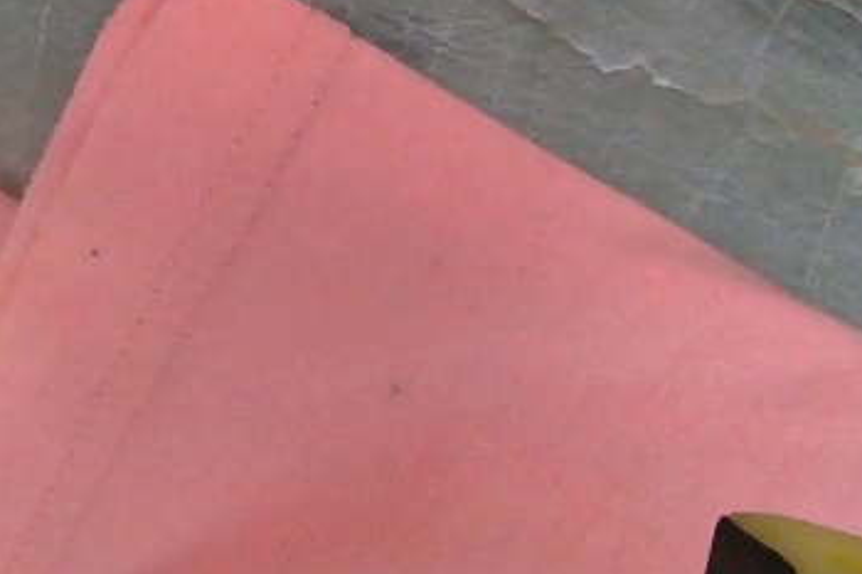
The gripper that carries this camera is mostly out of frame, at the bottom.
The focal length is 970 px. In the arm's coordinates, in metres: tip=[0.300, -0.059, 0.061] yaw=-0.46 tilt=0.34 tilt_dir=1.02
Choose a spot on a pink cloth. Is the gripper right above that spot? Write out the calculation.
Pink cloth: pixel (306, 452)
Going straight down, the gripper lands at: (304, 411)
Error right in the image ~ 0.000 m
Error up in the image ~ -0.006 m
Image right, in the arm's axes = (cos(yaw), sin(yaw)) = (cos(-0.46), sin(-0.46)) = (0.896, -0.444)
Image up, in the arm's axes = (-sin(yaw), cos(yaw)) = (0.444, 0.896)
Move = error right * image right + error up * image up = 0.000 * (0.896, -0.444) + (-0.006) * (0.444, 0.896) = (-0.003, -0.005) m
Target = tip + move = (0.300, -0.059) + (-0.003, -0.005) = (0.297, -0.064) m
Length of the move = sqrt((-0.003)**2 + (-0.005)**2) = 0.006 m
Lined up (within 0.02 m)? 0.006 < 0.02, so yes
